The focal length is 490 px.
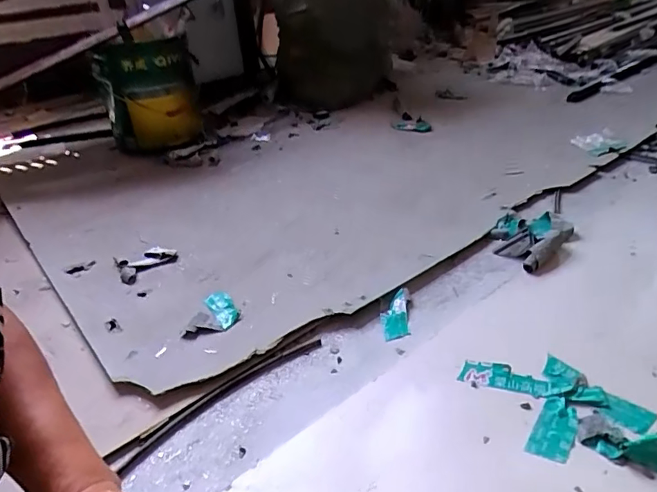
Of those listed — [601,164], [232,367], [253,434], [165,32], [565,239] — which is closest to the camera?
[253,434]

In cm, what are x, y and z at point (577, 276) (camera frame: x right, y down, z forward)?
(41.3, 5.1, 80.8)

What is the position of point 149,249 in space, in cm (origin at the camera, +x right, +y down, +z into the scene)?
(-36.8, 0.6, 100.0)

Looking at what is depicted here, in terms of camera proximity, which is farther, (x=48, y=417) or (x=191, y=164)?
(x=191, y=164)

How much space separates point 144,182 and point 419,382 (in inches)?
40.46

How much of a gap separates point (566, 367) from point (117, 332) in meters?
0.650

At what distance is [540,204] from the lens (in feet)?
3.396

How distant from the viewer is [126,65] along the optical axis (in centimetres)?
137.6

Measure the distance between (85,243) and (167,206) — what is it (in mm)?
219

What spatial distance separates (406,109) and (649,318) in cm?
120.0

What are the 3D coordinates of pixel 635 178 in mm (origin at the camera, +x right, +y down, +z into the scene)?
(705, -155, 1114)

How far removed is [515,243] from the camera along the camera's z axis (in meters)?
0.881

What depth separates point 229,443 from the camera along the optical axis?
0.582 meters

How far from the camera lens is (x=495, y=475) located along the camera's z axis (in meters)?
0.518

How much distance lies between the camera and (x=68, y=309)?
2.695 ft

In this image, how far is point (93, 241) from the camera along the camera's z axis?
3.401 feet

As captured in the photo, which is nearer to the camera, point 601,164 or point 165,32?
point 601,164

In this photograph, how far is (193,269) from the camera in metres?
0.910

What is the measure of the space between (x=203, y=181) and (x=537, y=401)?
101.5 cm

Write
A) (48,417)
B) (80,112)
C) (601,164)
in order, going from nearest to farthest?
1. (48,417)
2. (601,164)
3. (80,112)

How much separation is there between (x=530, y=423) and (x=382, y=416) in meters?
0.171

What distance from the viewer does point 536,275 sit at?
0.822 metres
